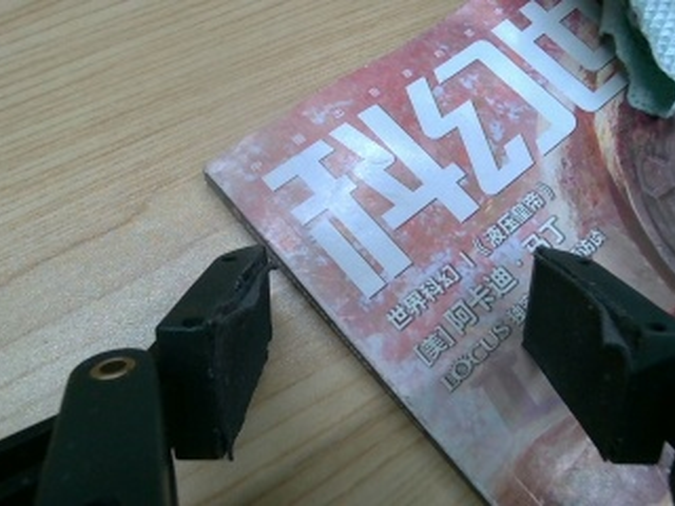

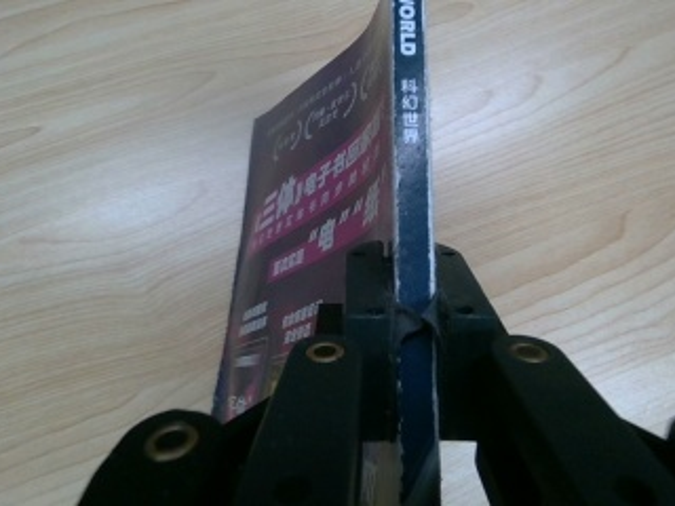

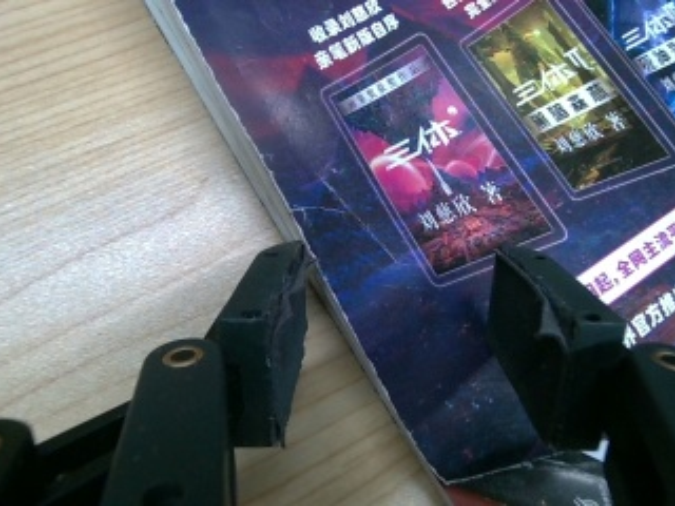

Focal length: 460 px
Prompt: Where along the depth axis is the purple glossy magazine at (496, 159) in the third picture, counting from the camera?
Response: 0.109 m

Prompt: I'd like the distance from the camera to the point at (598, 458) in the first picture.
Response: 0.096 m

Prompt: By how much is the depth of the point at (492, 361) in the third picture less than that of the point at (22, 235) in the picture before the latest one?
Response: 0.151 m

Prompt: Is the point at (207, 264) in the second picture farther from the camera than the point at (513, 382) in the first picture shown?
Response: yep

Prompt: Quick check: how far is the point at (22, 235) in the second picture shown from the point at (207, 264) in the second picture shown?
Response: 0.098 m

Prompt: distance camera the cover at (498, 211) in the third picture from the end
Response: 0.117 m

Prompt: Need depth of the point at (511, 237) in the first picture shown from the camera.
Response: 0.114 m

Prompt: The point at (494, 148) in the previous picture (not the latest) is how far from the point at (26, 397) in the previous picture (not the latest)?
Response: 0.284 m

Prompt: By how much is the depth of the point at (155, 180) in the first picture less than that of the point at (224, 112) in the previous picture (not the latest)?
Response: 0.140 m

